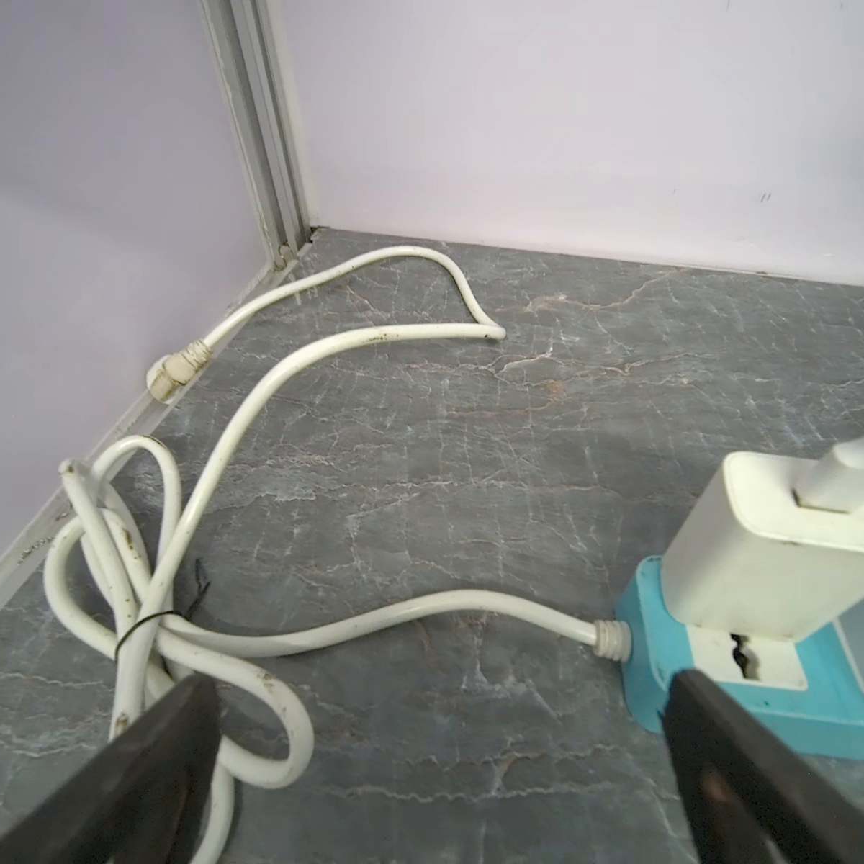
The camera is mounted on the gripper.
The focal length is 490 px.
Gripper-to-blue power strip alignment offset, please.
right by 4.7 inches, down by 2.2 inches
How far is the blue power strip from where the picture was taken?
about 5.9 inches
